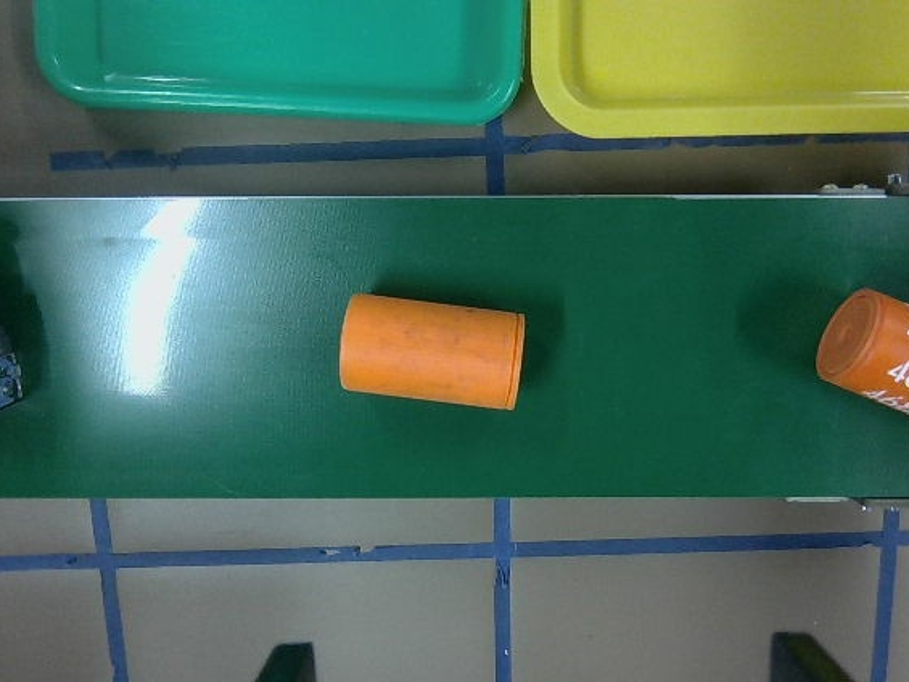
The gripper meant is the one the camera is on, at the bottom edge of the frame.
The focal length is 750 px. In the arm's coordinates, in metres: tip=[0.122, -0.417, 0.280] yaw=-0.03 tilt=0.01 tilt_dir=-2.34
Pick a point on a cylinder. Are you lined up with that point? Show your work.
Cylinder: at (412, 349)
Spot straight below the gripper: (510, 450)
Error right in the picture ≈ -0.044 m
Error up in the picture ≈ 0.054 m
Picture right, in the arm's axes = (cos(yaw), sin(yaw)) = (cos(-0.03), sin(-0.03)) = (1.000, -0.030)
Picture up, in the arm's axes = (-sin(yaw), cos(yaw)) = (0.030, 1.000)
Move = error right · picture right + error up · picture up = -0.044 · (1.000, -0.030) + 0.054 · (0.030, 1.000) = (-0.042, 0.055) m
Target = tip + move = (0.122, -0.417) + (-0.042, 0.055) = (0.080, -0.362) m
Distance to move = √((-0.042)² + 0.055²) = 0.069 m
Lined up (within 0.02 m)? 0.069 ≥ 0.02, so no
